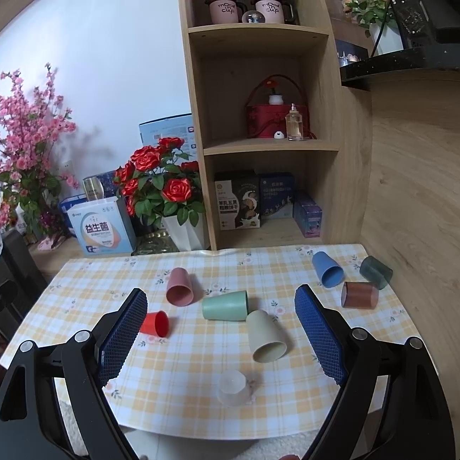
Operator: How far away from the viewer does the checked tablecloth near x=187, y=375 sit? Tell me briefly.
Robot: Roughly 381 mm.
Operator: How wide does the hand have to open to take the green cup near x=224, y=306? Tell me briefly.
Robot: 66 mm
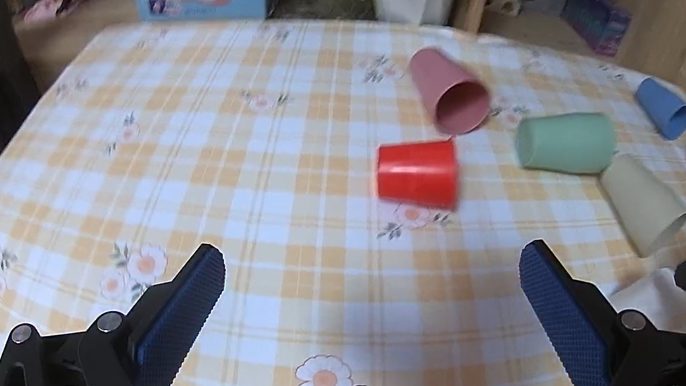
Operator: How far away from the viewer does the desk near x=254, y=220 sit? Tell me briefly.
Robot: Roughly 305 mm.
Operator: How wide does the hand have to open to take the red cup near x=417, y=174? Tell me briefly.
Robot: 70 mm
